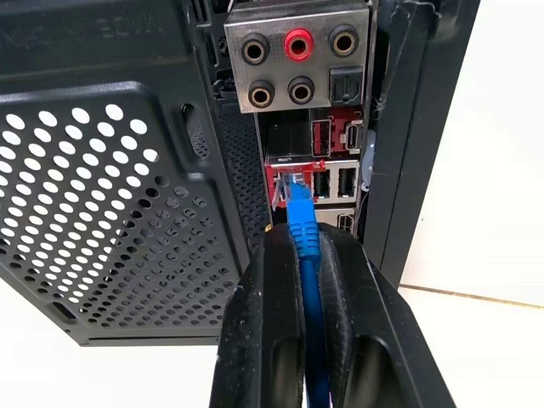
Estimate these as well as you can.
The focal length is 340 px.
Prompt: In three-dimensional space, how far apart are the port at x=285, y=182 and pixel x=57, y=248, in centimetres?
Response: 9.9

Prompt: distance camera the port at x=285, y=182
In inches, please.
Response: 4.6

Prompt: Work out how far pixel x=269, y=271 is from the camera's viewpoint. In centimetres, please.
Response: 7.0

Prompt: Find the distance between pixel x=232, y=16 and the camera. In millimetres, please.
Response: 86

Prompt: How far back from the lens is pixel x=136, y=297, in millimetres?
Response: 162

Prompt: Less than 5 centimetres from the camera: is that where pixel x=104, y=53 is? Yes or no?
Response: No

